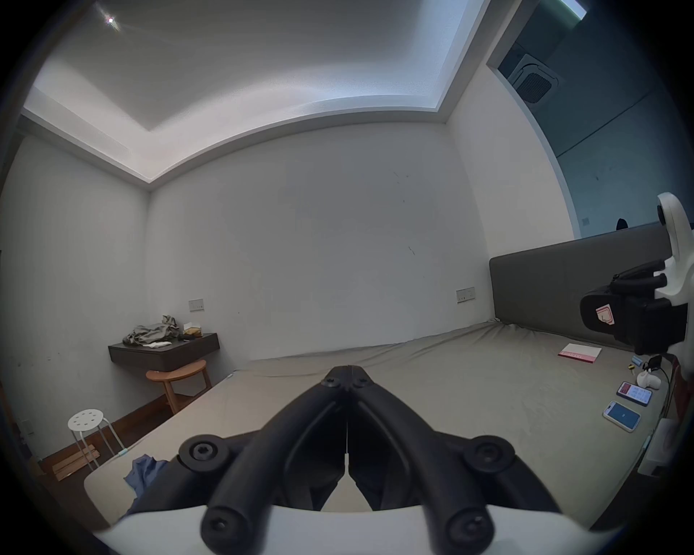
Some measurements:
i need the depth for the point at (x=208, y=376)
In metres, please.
1.116 m.
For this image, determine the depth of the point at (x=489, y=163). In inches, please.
45.1 in.
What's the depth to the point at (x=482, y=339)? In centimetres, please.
107.4 cm.
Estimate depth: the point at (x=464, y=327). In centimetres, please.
139.8 cm.
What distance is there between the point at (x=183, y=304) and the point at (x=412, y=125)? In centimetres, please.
261.6 cm.
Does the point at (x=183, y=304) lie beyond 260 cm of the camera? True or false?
False.
